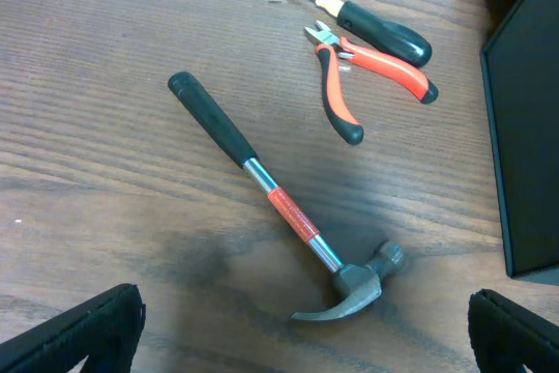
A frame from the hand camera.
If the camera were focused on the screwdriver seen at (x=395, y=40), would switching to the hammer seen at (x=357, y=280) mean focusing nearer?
yes
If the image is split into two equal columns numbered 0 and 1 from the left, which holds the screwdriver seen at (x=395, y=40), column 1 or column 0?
column 1
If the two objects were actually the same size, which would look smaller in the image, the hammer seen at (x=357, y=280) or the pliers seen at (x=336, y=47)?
the pliers
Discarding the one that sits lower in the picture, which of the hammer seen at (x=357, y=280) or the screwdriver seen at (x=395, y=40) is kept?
the screwdriver
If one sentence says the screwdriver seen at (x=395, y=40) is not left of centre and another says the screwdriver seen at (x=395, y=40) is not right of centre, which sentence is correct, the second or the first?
the first
